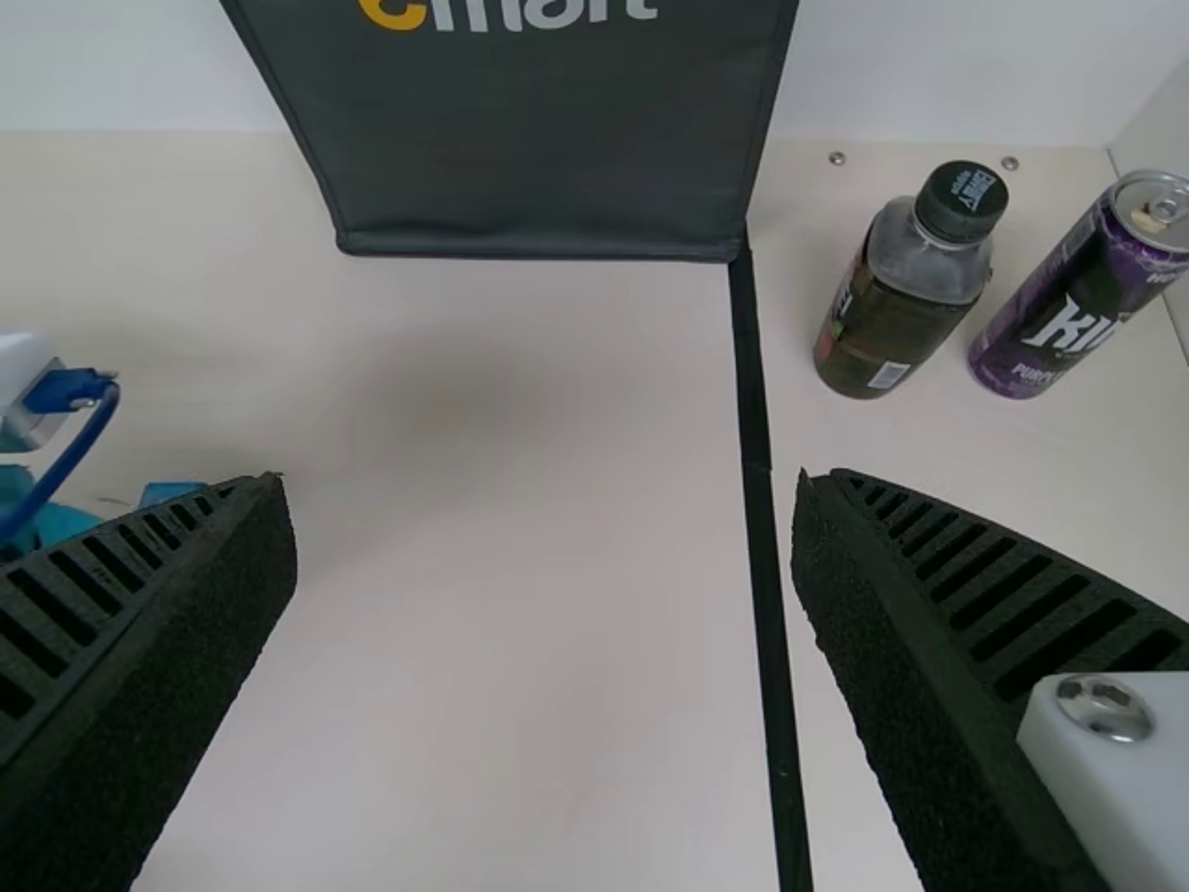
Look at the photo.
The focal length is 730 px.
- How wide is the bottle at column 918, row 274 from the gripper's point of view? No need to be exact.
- I'd say 6 cm.
